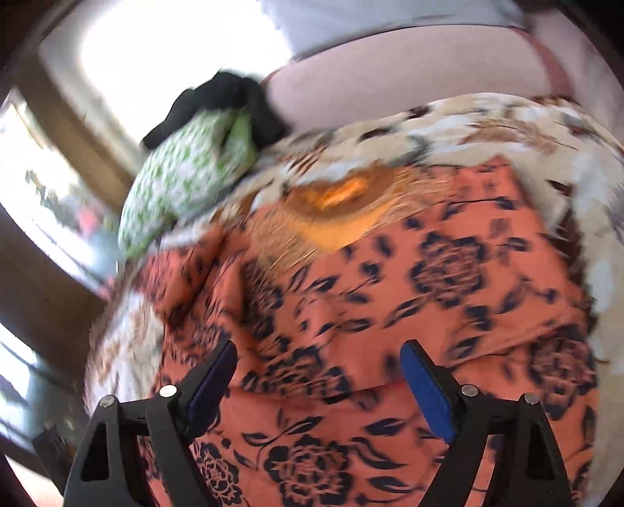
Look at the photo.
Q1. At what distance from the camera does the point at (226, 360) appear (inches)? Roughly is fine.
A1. about 4 in

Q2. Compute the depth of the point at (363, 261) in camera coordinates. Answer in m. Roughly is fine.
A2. about 0.17 m

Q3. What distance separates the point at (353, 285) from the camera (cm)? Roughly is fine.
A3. about 16 cm

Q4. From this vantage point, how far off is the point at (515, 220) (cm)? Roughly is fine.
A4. about 12 cm

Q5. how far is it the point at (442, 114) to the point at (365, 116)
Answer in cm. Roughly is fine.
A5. about 16 cm

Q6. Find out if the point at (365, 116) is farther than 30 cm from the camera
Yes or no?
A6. yes

